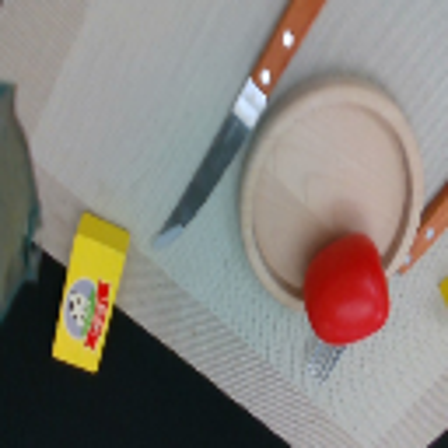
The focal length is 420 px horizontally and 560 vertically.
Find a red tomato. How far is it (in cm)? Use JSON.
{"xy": [344, 295], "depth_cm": 27.2}
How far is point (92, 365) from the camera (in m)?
0.324
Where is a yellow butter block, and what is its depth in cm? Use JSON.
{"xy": [99, 246], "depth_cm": 28.9}
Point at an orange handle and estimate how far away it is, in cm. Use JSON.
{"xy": [299, 15], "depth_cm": 25.2}
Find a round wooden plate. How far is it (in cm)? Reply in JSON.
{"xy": [337, 159], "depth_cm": 29.0}
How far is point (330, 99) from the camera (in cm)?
26.5
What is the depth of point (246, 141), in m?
0.286
